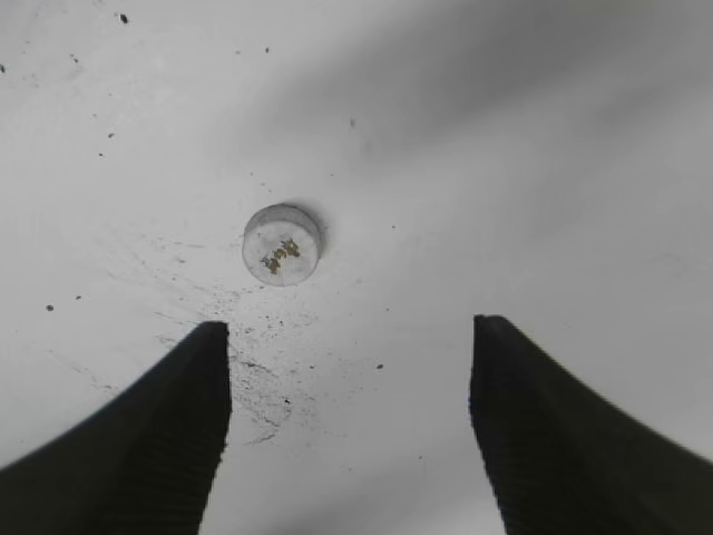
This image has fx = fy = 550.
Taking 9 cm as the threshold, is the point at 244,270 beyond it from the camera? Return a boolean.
True
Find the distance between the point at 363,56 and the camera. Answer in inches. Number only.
7.1
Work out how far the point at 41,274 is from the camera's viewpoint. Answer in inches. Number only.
8.5
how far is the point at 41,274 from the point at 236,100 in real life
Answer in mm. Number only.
106
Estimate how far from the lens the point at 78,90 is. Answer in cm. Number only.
18.3
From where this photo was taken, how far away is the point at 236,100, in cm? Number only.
18.6
